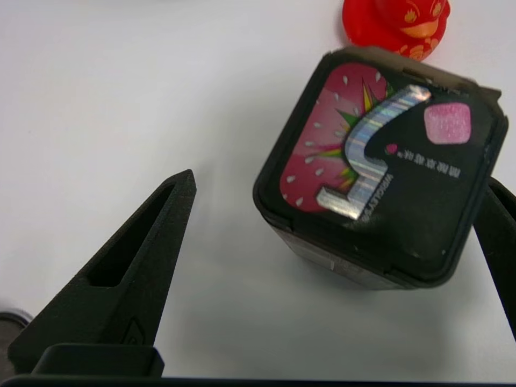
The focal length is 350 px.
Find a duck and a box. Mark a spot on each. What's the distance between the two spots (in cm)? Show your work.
Duck: at (396, 24), depth ≈ 13.9 cm
Box: at (380, 183), depth ≈ 6.9 cm
Offset across the image ≈ 7.0 cm
Depth offset = 13.9 - 6.9 = 7.0 cm
Total distance = √(offset across the image² + depth offset²) = √(7.0² + 7.0²) = 9.9 cm
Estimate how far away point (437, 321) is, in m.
0.14
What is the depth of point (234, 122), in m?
0.17
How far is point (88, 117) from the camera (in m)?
0.17
